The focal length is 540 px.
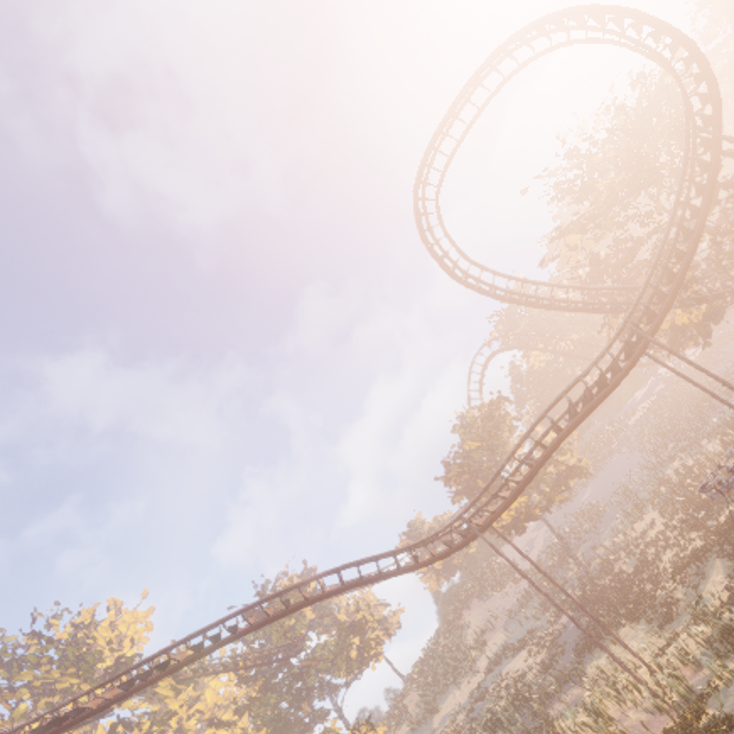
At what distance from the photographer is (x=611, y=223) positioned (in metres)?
33.6

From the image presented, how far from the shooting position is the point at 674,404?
5991 cm

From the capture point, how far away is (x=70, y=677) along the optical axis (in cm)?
4235

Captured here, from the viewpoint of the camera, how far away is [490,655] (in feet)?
155

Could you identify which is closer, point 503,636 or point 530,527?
point 503,636

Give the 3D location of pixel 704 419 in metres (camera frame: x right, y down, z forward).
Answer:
(28.83, 4.86, 47.44)

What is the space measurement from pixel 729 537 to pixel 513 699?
632 inches

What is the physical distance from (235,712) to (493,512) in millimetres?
40696

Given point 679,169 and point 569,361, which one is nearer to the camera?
point 679,169

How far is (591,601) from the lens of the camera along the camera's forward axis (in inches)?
1410

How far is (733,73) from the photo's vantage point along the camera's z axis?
192ft

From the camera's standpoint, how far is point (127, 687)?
881 inches

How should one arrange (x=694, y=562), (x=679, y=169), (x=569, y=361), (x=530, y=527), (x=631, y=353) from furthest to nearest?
1. (x=569, y=361)
2. (x=530, y=527)
3. (x=679, y=169)
4. (x=694, y=562)
5. (x=631, y=353)

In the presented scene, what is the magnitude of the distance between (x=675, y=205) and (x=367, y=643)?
41.6 metres

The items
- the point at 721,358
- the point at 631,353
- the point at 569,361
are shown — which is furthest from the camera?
the point at 569,361

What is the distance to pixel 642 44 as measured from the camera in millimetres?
23553

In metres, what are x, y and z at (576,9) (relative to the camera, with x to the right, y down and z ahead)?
(8.89, -15.05, 25.68)

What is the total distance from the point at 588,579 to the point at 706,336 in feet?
61.2

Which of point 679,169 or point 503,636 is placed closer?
point 679,169

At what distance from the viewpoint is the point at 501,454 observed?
1726 inches

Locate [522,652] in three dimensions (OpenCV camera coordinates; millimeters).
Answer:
(12300, 22794, 40964)

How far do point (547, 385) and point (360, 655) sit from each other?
1692 inches

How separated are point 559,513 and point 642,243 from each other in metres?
42.6
